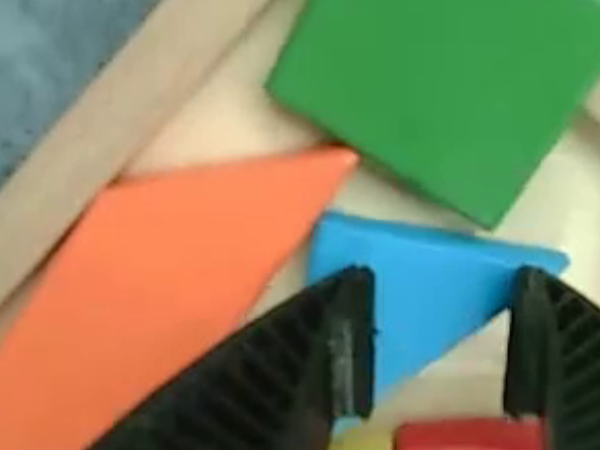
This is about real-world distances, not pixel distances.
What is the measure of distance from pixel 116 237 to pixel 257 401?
1.50 inches

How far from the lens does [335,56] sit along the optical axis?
11.4 centimetres

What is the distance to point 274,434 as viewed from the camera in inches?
3.84

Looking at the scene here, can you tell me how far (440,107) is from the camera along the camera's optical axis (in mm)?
113

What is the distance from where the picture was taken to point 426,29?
0.358ft

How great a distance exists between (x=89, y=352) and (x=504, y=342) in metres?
0.057

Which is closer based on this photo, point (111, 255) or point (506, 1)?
point (506, 1)

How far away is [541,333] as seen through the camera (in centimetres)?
10.9

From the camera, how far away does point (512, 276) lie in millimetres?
124

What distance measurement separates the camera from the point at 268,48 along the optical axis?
124mm

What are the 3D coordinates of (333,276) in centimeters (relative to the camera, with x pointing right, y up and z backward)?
(0.4, -0.7, -12.3)

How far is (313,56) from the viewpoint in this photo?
114 millimetres

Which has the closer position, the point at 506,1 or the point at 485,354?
the point at 506,1

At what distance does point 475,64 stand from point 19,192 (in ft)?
0.204

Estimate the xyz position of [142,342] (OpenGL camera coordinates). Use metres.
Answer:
(-0.021, -0.015, -0.132)

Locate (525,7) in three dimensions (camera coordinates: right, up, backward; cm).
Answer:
(2.6, 2.6, -10.5)

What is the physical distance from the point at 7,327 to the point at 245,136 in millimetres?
42

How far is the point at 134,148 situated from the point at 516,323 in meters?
0.054

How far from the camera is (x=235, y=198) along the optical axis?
12.5 cm

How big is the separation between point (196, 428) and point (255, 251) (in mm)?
33
